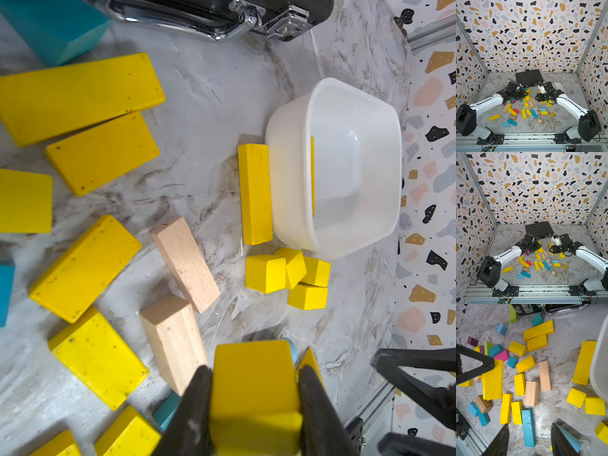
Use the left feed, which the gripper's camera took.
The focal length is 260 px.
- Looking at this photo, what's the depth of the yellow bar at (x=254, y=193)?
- It's 25.3 centimeters away.
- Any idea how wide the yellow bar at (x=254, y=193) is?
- About 3.1 centimeters across.
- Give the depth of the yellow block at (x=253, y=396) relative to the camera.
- Maybe 8.2 centimeters.
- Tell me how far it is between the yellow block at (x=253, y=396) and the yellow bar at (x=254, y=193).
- Roughly 18.9 centimeters.
